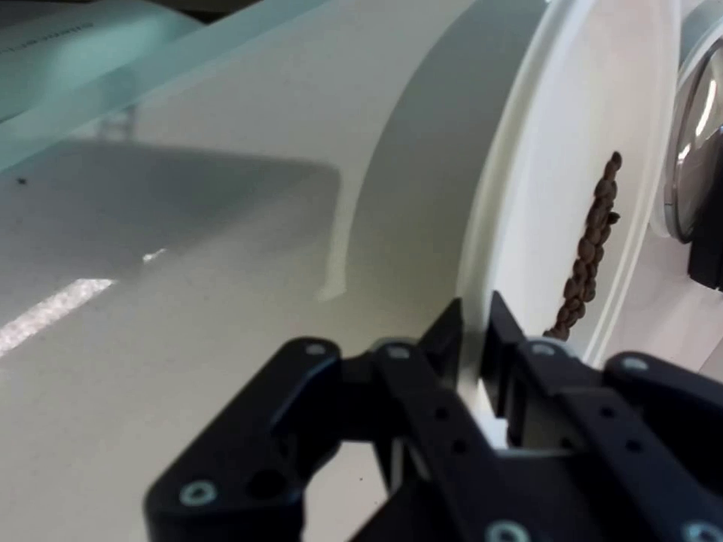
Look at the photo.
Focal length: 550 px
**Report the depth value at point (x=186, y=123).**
about 151 mm

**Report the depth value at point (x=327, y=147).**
about 185 mm

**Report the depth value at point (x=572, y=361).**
about 124 mm

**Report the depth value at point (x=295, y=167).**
about 179 mm

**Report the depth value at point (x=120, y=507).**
about 179 mm

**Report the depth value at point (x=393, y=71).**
about 192 mm

